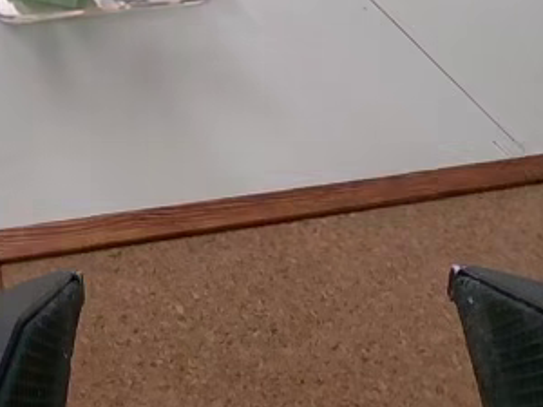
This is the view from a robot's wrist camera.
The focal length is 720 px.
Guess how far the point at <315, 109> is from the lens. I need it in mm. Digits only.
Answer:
398
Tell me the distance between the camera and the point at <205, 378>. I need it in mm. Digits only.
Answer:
235
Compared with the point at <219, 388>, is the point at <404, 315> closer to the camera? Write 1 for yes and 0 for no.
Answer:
0
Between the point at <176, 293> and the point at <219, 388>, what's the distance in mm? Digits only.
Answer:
44
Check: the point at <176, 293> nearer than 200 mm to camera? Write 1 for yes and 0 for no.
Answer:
0
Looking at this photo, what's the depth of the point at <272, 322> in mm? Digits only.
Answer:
259
